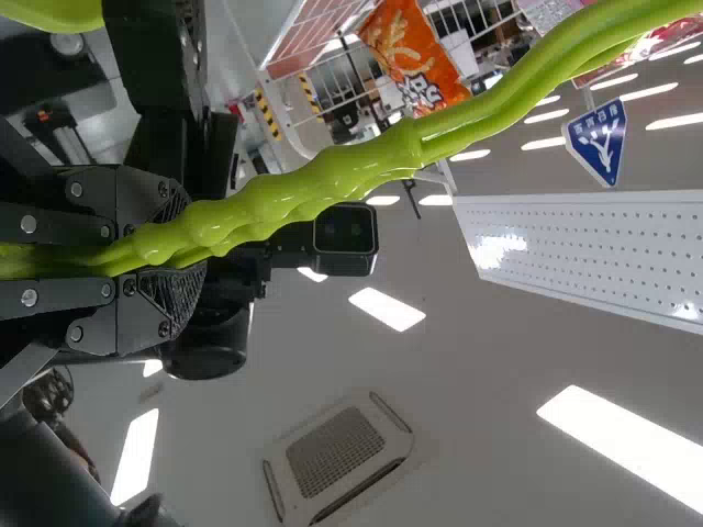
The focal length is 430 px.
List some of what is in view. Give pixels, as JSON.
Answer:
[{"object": "handle", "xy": [331, 181]}]

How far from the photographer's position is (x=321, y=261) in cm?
28.3
